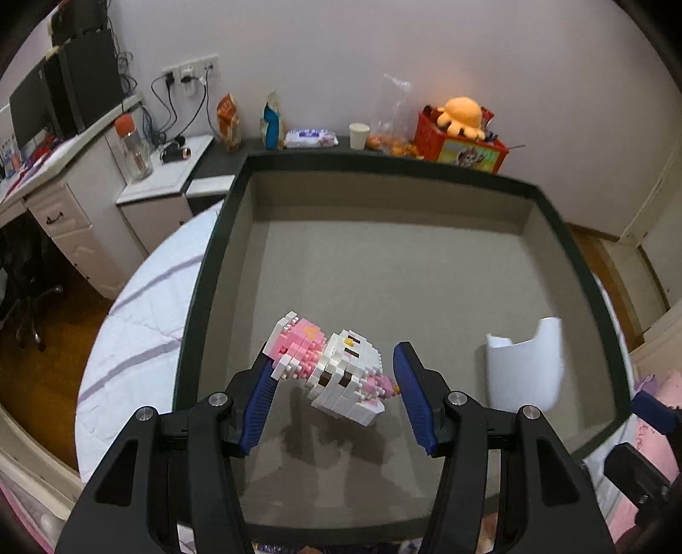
At what distance from the camera does the spot at [200, 226] appear? No need to be exact. Spell it out.

twenty-one centimetres

How far apart, point to point, are the spot at [481, 168] and the spot at [265, 157]? No need to be exact. Spell it out.

ninety-five centimetres

How far away from the viewer does the spot at [265, 157] sit? No need to be exact. Spell it out.

eighteen centimetres

